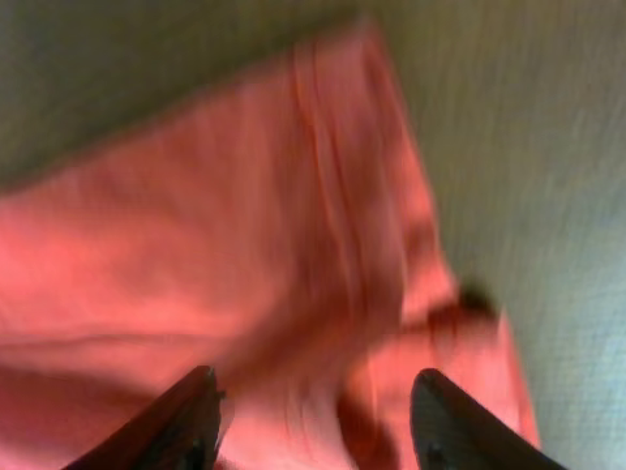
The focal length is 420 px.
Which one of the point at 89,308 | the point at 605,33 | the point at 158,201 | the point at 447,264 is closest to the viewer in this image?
the point at 605,33

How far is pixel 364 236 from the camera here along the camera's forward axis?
0.394 ft

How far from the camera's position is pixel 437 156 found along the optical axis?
0.363 ft

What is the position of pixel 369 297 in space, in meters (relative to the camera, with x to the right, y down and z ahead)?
(0.016, 0.018, 0.123)

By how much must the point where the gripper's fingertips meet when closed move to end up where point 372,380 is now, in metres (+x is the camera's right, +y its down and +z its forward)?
(0.018, 0.010, 0.035)

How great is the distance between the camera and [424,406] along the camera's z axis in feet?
0.280

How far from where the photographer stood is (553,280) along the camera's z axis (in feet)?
0.361

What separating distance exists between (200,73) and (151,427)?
10.0cm

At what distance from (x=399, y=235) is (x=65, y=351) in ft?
0.496

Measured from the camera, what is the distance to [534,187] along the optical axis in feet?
0.346

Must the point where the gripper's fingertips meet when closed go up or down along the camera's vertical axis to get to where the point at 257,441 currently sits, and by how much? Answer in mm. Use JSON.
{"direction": "down", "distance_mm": 38}

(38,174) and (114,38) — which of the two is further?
(38,174)

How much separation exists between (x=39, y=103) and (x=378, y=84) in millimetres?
122

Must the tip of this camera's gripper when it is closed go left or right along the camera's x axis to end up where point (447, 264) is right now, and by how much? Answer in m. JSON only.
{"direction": "right", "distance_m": 0.038}

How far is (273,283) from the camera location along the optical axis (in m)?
0.137

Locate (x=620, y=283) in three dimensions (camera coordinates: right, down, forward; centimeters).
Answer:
(7.7, 1.2, 10.5)

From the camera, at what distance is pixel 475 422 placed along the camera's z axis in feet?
0.218

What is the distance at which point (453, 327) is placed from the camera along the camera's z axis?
0.120m

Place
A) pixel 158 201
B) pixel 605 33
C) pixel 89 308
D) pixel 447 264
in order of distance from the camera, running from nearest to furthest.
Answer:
pixel 605 33, pixel 447 264, pixel 158 201, pixel 89 308

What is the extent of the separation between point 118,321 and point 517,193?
147mm

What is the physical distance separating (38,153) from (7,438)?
0.472 ft

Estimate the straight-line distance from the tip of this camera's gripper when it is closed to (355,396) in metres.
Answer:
0.043

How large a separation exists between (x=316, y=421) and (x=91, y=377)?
10.3 centimetres

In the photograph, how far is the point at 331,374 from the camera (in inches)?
5.20

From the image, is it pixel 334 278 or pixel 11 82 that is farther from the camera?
pixel 11 82

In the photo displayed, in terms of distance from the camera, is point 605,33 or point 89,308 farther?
point 89,308

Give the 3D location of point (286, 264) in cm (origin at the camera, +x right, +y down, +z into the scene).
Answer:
(-0.8, 0.9, 13.3)
